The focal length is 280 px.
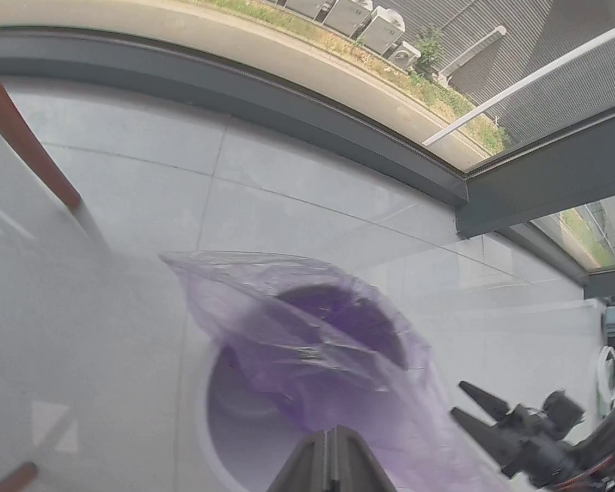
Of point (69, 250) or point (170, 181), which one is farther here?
point (170, 181)

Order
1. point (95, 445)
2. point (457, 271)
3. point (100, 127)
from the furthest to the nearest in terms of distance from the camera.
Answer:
point (457, 271) > point (100, 127) > point (95, 445)

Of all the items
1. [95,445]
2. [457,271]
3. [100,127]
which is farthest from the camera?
[457,271]

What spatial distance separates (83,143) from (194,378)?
418 mm

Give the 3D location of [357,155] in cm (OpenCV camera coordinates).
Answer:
(10.5, -19.7, 60.0)

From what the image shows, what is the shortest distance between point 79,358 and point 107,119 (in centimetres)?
38.4

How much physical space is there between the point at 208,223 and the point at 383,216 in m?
0.367

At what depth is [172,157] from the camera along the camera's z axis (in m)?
0.447

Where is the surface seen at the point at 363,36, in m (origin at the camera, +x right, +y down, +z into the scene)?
(0.093, -0.377, 0.444)

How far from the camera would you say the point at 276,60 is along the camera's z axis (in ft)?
1.604

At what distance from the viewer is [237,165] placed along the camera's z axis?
1.624 feet

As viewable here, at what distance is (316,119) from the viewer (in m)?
0.536

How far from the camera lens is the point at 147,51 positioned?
0.419 meters

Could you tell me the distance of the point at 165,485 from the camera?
31.0 centimetres

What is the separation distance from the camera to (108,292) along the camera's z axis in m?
0.358

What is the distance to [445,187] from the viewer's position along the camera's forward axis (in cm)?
67.3

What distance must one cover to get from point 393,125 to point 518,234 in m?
0.622

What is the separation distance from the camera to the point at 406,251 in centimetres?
62.2

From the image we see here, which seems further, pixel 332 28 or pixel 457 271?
pixel 457 271

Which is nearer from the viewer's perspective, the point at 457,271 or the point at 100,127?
the point at 100,127

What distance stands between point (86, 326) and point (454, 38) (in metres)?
0.752

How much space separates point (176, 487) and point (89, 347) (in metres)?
0.250

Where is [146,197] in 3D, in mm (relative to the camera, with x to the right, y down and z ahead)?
(-253, -81, 415)
